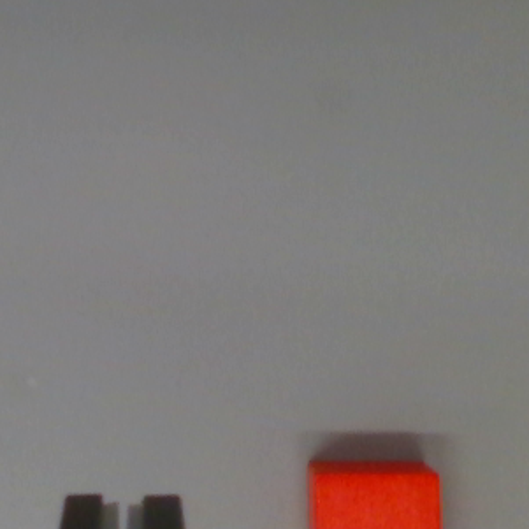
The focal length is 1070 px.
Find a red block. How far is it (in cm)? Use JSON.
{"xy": [375, 519], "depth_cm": 38.9}
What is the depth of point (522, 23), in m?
0.413
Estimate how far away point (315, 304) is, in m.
0.413
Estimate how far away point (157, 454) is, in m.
0.413
